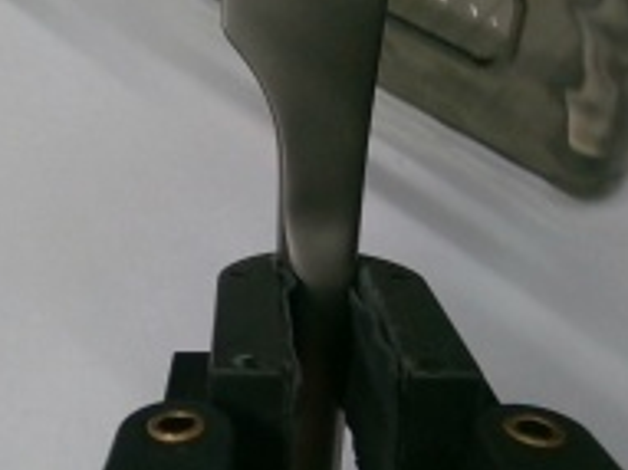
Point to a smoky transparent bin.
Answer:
(600, 47)

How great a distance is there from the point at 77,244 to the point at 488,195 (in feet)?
0.367

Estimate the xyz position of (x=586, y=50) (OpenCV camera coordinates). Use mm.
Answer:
(55, -37, 152)

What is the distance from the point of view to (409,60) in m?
0.193

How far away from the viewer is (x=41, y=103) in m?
0.222

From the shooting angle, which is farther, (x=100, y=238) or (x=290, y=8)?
(x=100, y=238)

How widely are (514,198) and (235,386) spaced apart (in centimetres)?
13.3

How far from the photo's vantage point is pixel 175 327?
0.597 feet

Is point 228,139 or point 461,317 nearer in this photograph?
point 461,317

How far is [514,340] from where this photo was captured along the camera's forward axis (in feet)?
0.557

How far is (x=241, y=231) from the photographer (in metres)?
0.193

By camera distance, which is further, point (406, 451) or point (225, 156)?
point (225, 156)

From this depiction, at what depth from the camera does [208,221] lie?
195 millimetres

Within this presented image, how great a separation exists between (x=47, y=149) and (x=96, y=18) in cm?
5.3

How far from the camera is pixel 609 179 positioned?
7.09 inches

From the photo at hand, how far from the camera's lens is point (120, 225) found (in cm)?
19.8

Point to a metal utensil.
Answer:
(310,113)

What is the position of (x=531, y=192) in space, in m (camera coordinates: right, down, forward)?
(0.054, -0.011, 0.188)

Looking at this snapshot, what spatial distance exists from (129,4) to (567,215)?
15.3 cm
